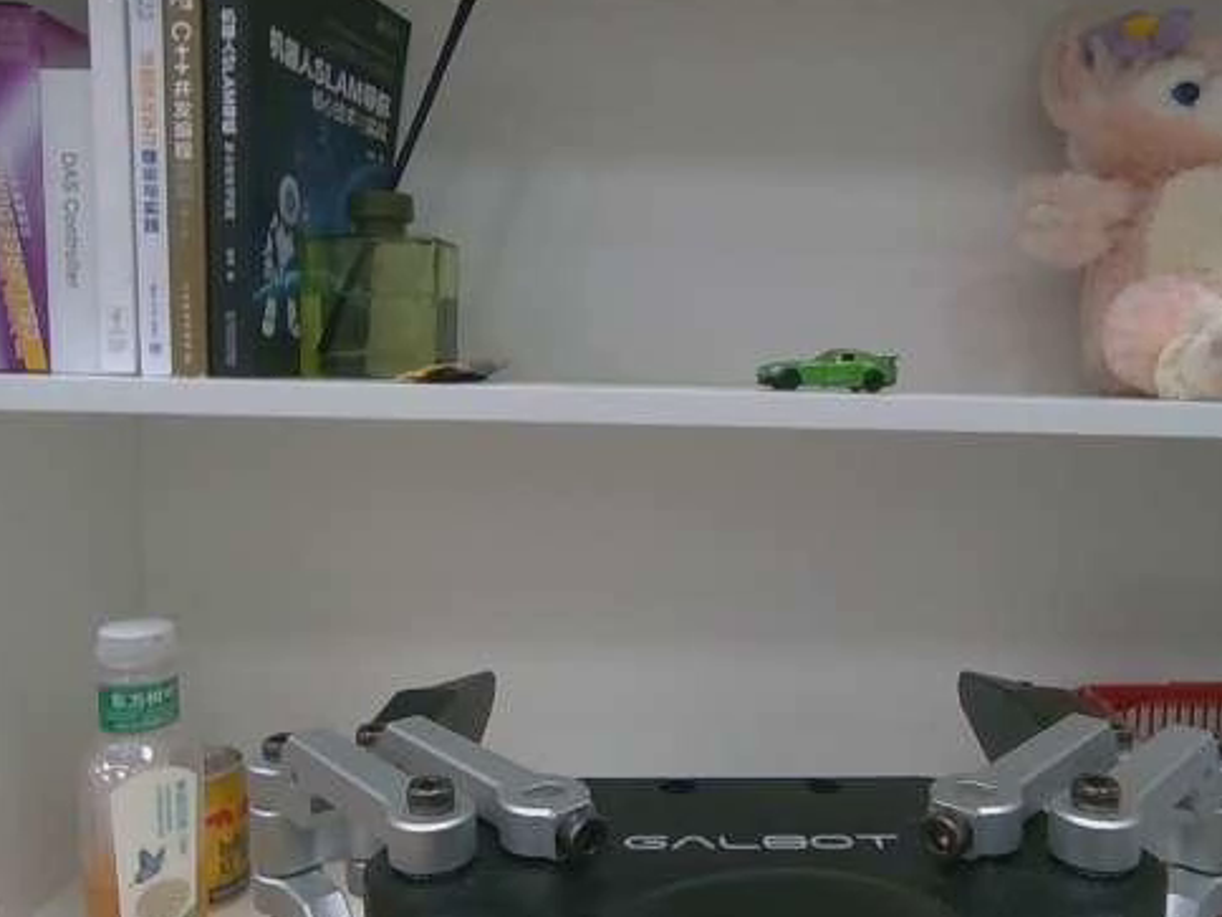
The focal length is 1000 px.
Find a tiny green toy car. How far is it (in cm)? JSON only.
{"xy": [839, 367], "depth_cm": 57.5}
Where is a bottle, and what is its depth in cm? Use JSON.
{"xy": [137, 789], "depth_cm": 54.4}
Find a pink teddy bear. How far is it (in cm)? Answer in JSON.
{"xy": [1175, 215], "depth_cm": 64.3}
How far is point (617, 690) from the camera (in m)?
0.777
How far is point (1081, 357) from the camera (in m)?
0.696
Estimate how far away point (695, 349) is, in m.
0.752
